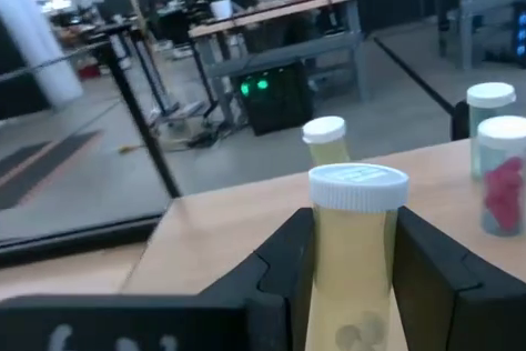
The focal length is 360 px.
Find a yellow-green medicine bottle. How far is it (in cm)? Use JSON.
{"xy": [324, 130], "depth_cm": 22.5}
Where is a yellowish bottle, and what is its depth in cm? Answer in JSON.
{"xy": [358, 191], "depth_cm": 9.1}
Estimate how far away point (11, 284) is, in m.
0.334
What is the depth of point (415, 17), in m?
4.265
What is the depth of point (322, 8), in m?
2.690
